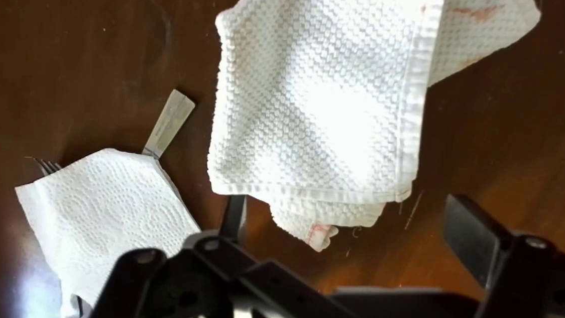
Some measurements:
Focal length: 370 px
(1) Is the surface at column 321, row 314 less than 31 millimetres away from where the picture was taken? Reply YES or NO.
Solution: NO.
(2) How far from the camera would you say the paper napkin @ column 114, row 208 is in millimetres? Use a full sentence.
Solution: Seen from the camera, the paper napkin @ column 114, row 208 lies at a depth of 293 millimetres.
(3) If I'm looking through this camera, how far away is the white cloth @ column 325, row 108 in millimetres? Use a full sentence.
Solution: The photo places the white cloth @ column 325, row 108 at a depth of 223 millimetres.
(4) Report the depth value at the surface at column 38, row 255. Answer in millimetres. Use a full sentence.
Solution: The depth of the surface at column 38, row 255 is 336 millimetres.
